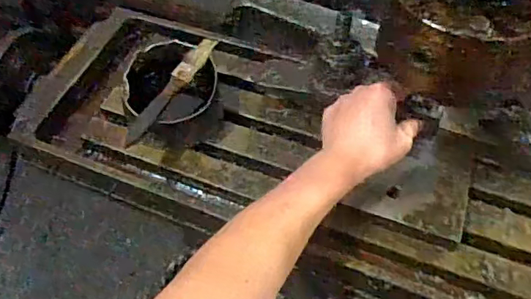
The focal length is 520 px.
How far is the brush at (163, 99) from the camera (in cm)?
55.5
